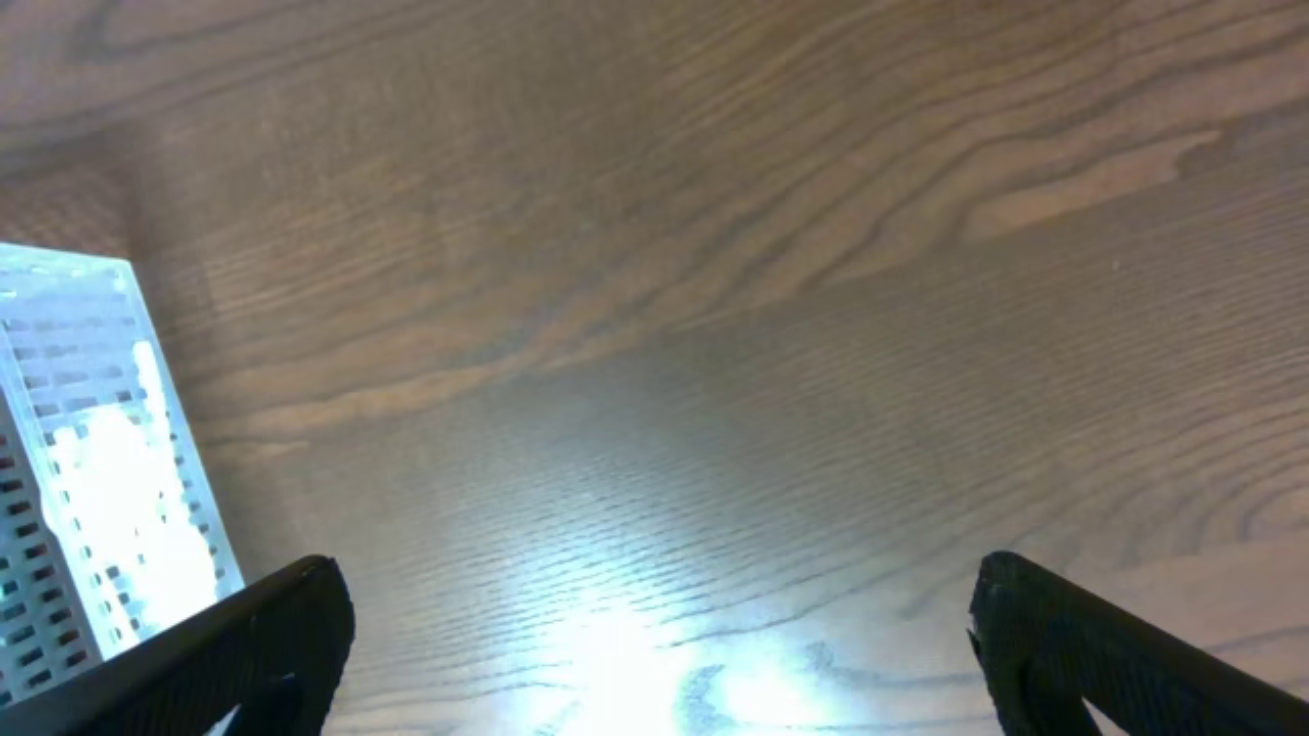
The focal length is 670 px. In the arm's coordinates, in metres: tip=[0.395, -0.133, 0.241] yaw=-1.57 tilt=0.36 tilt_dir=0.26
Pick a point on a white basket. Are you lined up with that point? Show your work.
White basket: at (115, 550)
Going straight down, the gripper lands at: (699, 395)
Error right in the picture ≈ -0.275 m
Error up in the picture ≈ -0.071 m
Picture right, in the arm's axes = (cos(yaw), sin(yaw)) = (cos(-1.57), sin(-1.57)) = (0.001, -1.000)
Picture up, in the arm's axes = (-sin(yaw), cos(yaw)) = (1.000, 0.001)
Move = error right × picture right + error up × picture up = -0.275 × (0.001, -1.000) + (-0.071) × (1.000, 0.001) = (-0.071, 0.275) m
New position = tip + move = (0.395, -0.133) + (-0.071, 0.275) = (0.324, 0.142) m
Distance to move = √((-0.071)² + 0.275²) = 0.284 m
Lined up (within 0.02 m)? 0.284 ≥ 0.02, so no
